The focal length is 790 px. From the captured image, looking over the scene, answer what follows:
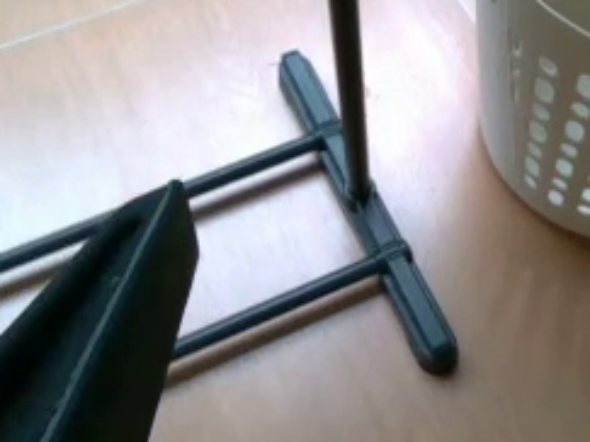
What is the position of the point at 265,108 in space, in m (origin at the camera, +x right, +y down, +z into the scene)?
(-0.027, -0.119, 0.860)

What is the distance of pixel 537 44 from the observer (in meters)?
0.552

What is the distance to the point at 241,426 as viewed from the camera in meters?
0.704

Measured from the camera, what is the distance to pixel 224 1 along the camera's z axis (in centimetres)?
93.2

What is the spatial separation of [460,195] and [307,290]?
188 mm

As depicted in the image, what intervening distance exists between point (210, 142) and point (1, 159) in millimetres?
208

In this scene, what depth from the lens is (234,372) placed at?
0.727 m

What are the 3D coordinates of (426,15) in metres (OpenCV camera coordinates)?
(0.151, -0.234, 0.897)

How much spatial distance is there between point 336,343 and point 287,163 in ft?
0.655

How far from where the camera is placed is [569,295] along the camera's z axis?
73.0cm

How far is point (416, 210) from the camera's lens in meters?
0.787

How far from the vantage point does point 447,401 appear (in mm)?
694

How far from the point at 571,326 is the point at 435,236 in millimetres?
157

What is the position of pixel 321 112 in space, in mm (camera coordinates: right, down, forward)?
(30, -109, 813)

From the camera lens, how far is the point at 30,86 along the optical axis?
89.8 cm

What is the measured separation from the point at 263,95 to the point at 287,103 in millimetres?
28

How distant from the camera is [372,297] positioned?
74.9cm

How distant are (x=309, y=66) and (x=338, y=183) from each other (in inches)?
5.44
